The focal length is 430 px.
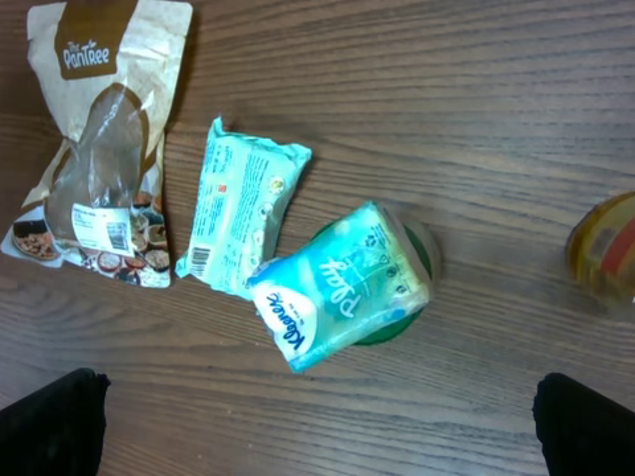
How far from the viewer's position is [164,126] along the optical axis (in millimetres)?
344

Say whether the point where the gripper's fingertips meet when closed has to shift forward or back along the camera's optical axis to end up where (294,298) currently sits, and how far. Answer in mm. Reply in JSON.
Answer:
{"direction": "forward", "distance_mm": 101}

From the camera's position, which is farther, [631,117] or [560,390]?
[631,117]

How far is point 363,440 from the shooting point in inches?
12.00

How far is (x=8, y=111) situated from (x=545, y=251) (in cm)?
48.9

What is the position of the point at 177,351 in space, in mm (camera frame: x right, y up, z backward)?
(-116, -95, -362)

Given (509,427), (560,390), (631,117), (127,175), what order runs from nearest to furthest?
(560,390) → (631,117) → (509,427) → (127,175)

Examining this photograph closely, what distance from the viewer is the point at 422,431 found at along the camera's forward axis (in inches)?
11.36

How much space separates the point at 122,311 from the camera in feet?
1.255

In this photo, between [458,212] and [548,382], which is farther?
[458,212]

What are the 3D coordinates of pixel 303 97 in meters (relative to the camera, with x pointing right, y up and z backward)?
(-0.010, 0.101, -0.309)

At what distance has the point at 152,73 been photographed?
0.319 m

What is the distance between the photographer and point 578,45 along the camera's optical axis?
0.798 feet

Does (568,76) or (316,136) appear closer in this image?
(568,76)

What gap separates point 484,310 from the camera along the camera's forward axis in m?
0.270

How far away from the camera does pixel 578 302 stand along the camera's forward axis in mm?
250

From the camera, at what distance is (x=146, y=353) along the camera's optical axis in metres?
0.375

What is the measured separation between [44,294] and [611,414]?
46.8 centimetres

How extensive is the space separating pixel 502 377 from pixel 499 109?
0.169 meters

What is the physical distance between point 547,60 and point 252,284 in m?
0.216

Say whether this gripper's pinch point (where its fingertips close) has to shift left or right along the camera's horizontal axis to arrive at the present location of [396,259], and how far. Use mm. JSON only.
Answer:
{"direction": "right", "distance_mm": 30}

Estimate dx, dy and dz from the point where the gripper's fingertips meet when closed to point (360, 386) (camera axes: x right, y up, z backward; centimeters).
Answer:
(2.8, -7.1, -20.9)

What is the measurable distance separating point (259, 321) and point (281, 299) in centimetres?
14.1

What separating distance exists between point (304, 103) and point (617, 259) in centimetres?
21.9

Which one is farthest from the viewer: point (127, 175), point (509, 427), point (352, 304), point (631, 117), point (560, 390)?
point (127, 175)

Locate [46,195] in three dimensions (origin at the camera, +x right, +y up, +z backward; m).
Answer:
(-0.234, 0.037, -0.377)

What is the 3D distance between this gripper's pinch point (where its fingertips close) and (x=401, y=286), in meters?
0.091
